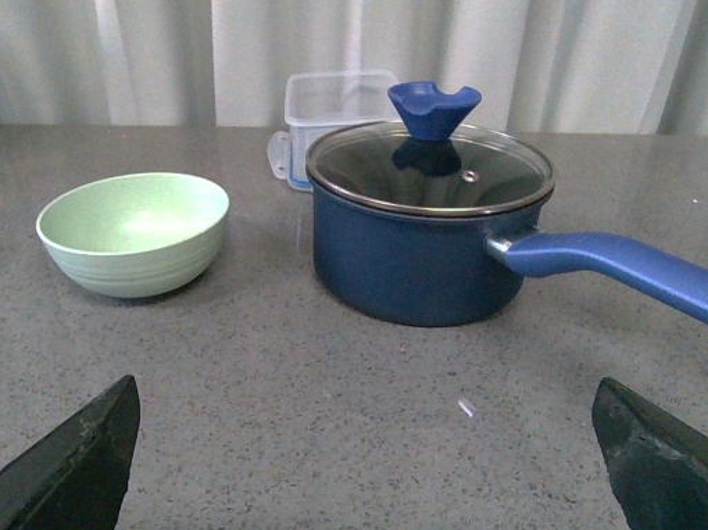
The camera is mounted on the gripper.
- how far do the fingers have to go forward to get to the long blue handle located at x=628, y=278
- 14.9 cm.
- Sideways adjustment for the long blue handle located at x=628, y=278?
- Right by 14.3 cm.
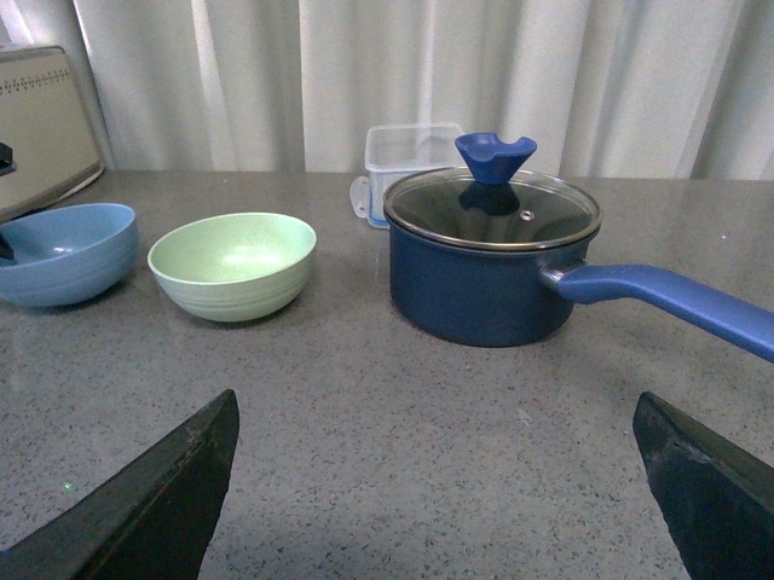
- how far do the fingers have to go forward to get to the green bowl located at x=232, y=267
- 32.9 cm.
- Sideways adjustment for the green bowl?
- Left by 15.5 cm.
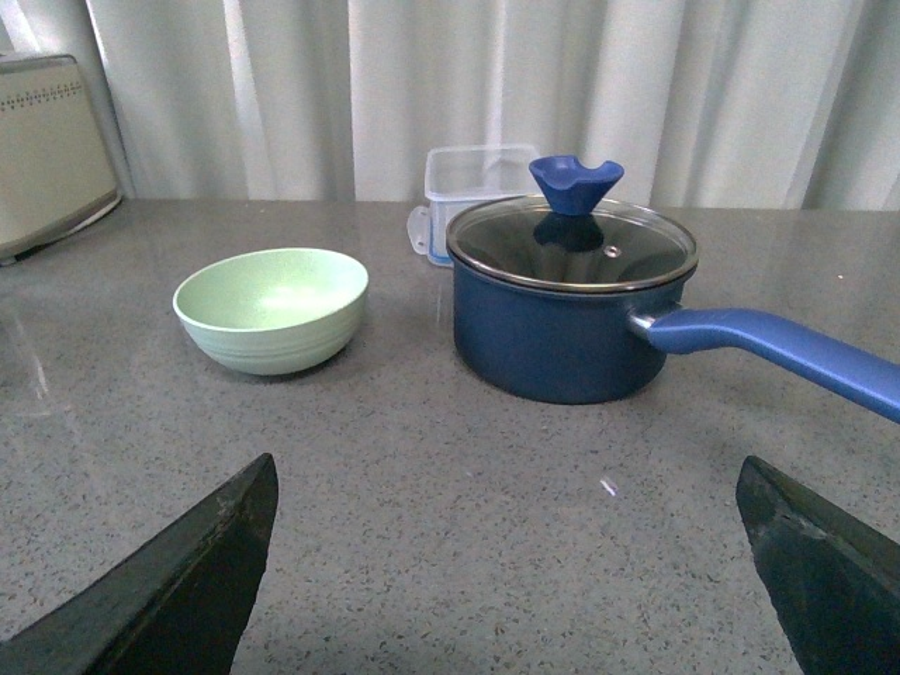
- how far do the fingers have to go forward to get to the green bowl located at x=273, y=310
- 33.1 cm.
- Sideways adjustment for the green bowl?
- Left by 15.3 cm.
